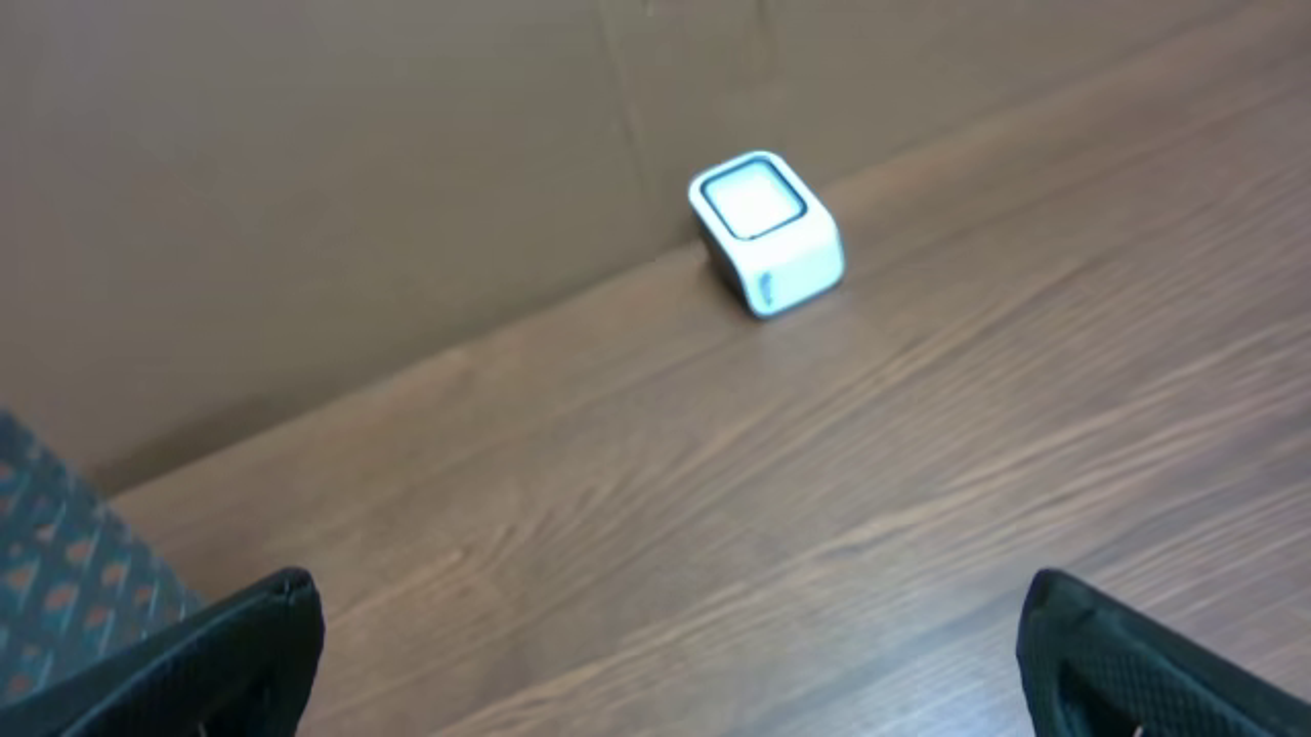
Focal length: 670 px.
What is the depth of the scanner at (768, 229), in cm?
59.9
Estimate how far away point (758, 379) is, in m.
0.519
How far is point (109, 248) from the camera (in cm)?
55.3
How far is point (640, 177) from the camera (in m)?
0.645
